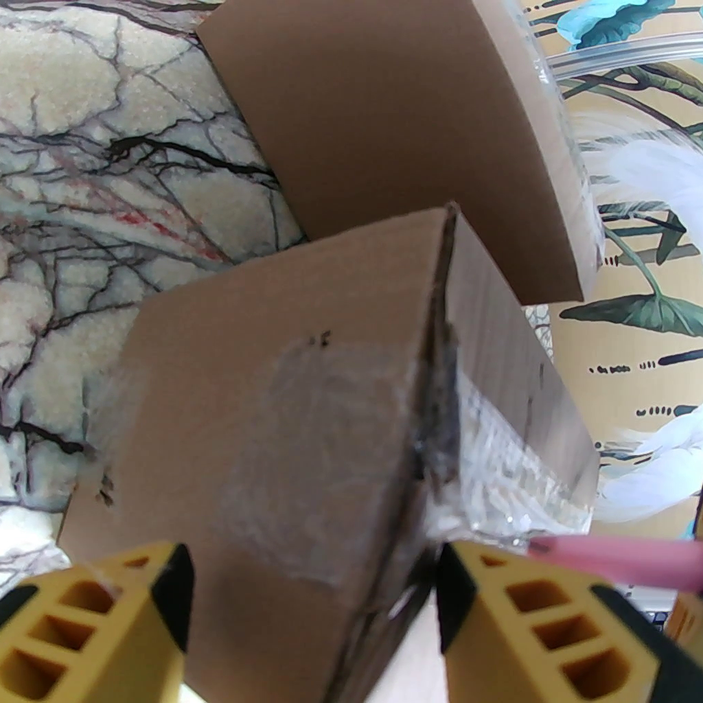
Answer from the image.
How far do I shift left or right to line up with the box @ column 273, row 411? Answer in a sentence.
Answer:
The horizontal offset in the image from the tool tip to the box @ column 273, row 411 is 0.4 cm to the left.
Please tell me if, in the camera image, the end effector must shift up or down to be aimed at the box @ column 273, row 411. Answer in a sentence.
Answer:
Aiming the end effector at the box @ column 273, row 411 requires, in the camera image, a move up.
